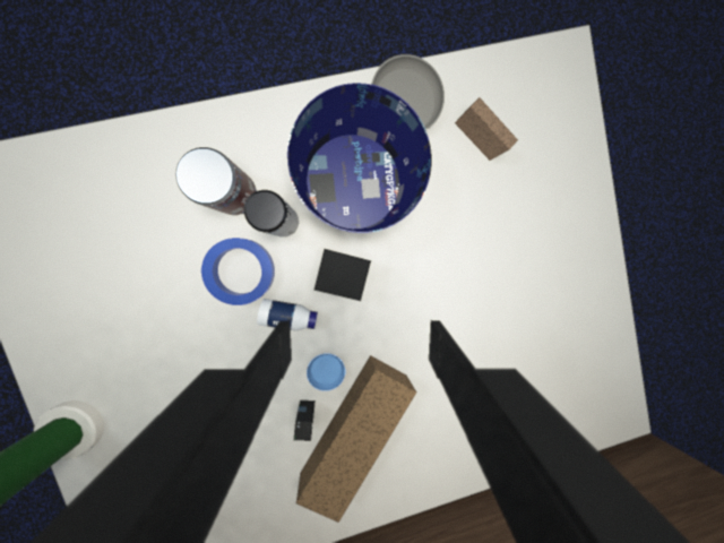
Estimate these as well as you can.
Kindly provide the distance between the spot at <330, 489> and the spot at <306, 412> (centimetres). 12.7
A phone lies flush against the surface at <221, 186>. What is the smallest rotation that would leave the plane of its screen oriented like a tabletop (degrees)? 0
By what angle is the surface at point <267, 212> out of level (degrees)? 0
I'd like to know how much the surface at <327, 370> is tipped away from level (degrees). 0
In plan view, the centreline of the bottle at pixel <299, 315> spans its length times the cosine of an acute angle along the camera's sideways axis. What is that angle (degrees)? 11
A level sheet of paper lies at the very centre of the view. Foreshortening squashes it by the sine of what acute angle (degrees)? 82
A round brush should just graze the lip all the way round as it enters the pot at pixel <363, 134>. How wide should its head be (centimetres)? 18.3
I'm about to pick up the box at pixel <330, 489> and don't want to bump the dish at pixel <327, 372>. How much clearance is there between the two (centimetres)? 2.3
